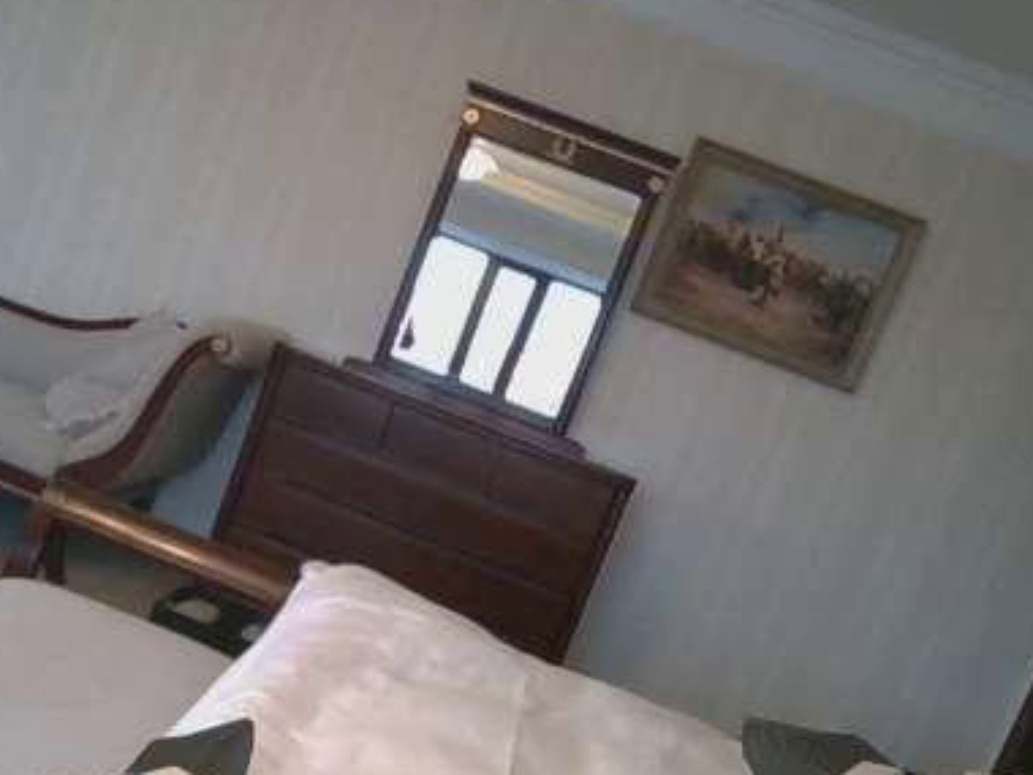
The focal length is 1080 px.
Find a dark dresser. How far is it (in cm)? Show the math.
Location: (362, 469)
Opposite edges: (247, 436), (599, 565)
Span in the image = √((599 - 247)² + (565 - 436)²) = 375 px
Actual span ≈ 114.0 cm
Distance = focal length × actual span / span in the image = 1080 × 114.0 / 375 = 328.3 cm
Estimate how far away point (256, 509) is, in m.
3.311
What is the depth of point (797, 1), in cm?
341.8
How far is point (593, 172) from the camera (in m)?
3.562
